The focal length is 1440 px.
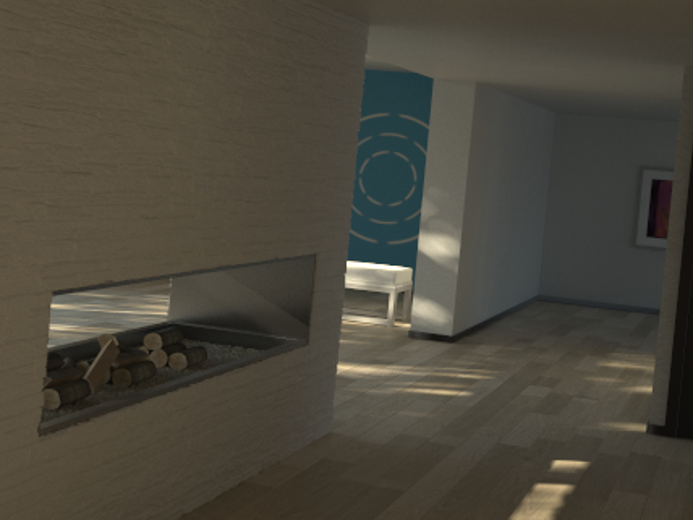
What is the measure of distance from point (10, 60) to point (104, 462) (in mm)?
1415

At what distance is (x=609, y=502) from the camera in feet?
20.0

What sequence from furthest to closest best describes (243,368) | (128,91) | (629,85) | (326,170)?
(629,85)
(326,170)
(243,368)
(128,91)

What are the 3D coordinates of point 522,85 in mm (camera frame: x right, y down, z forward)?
(1284, -1289, 10651)

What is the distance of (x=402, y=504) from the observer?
566 centimetres

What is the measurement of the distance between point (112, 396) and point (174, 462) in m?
0.31

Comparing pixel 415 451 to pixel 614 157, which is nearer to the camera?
pixel 415 451

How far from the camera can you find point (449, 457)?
6651 millimetres

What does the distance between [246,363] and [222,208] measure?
0.77 m

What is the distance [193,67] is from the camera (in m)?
4.74

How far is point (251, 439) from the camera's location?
578 centimetres

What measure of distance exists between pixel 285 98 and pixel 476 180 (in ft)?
18.3

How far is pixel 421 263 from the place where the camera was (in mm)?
10877

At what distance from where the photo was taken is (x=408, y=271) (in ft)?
39.1

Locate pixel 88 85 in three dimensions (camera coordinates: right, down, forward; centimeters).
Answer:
(-73, -49, 398)

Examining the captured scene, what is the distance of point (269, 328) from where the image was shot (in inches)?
255

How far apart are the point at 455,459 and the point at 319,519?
1459 millimetres

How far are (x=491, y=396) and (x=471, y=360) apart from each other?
1467 millimetres

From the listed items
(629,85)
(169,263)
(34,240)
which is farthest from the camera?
(629,85)

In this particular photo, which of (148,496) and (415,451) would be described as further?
(415,451)

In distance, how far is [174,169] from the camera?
15.3 ft

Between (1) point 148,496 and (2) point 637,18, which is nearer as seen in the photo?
(1) point 148,496

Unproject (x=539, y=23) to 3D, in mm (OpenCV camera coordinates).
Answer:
(812, -998, 6104)
